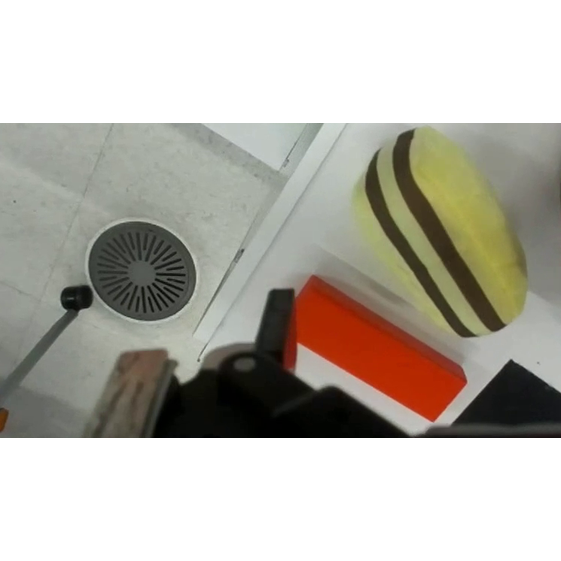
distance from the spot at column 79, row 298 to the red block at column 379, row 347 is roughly 1.118 metres
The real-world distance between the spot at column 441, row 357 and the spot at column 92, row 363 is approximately 1.215 metres.
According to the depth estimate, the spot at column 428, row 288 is 0.218 metres from the camera.
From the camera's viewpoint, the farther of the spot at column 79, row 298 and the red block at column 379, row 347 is the spot at column 79, row 298.
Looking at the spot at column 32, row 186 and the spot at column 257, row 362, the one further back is the spot at column 32, row 186.
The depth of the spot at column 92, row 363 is 1.364 metres.
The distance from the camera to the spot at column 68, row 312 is 1.256 metres.
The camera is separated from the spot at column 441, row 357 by 0.274 metres.
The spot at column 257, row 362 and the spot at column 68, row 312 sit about 1.223 metres from each other.
